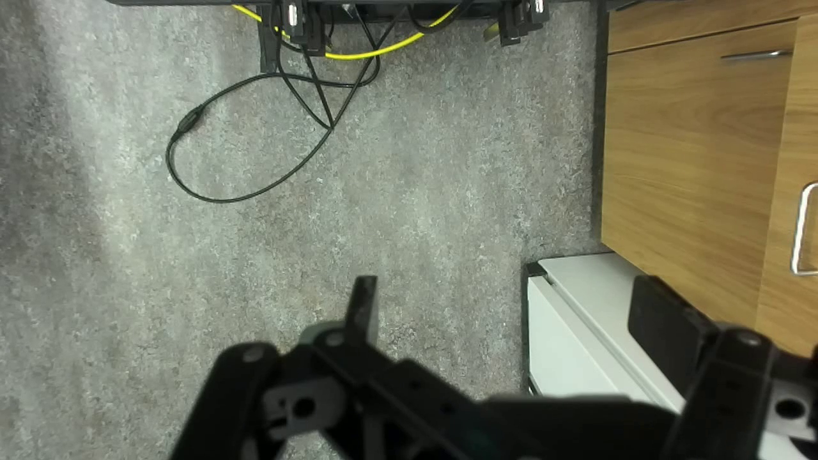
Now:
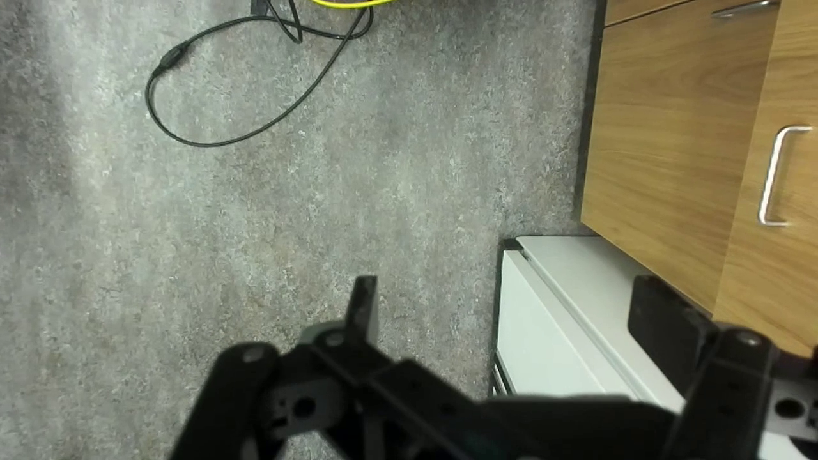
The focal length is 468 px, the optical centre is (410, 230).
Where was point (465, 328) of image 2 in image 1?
[495, 352]
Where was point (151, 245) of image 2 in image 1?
[182, 300]
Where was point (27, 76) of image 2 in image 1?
[51, 153]
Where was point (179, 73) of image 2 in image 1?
[197, 135]
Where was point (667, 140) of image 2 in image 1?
[685, 171]
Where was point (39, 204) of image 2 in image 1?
[73, 272]
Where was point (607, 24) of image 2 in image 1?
[611, 51]
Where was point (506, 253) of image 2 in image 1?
[530, 279]
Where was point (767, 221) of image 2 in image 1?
[800, 271]
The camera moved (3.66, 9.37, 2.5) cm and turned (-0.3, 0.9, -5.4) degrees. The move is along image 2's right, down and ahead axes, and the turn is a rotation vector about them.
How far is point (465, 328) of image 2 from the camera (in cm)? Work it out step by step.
Same point in image 1: (495, 352)
Lens distortion: small
Corrected for the turn = (495, 352) rotated by (0.3, -0.9, 5.4) degrees = (476, 356)
Parallax in y = 356 - 328 = 28 px
Pixels from centre = 356 - 230 = 126 px
Depth = (focal length * move down - pixels from centre * move ahead) / parallax = (468 * 9.37 - 126 * 2.5) / 28 = (4385.16 - 315) / 28 = 4070.16 / 28 = 145.4 cm
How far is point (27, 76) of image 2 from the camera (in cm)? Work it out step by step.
Same point in image 1: (51, 153)
Lens distortion: small
Corrected for the turn = (51, 153) rotated by (0.3, -0.9, 5.4) degrees = (48, 115)
Parallax in y = 115 - 76 = 39 px
Pixels from centre = 115 - 230 = -115 px
Depth = (focal length * move down - pixels from centre * move ahead) / parallax = (468 * 9.37 - (-115) * 2.5) / 39 = (4385.16 - (-287.5)) / 39 = 4672.66 / 39 = 119.8 cm
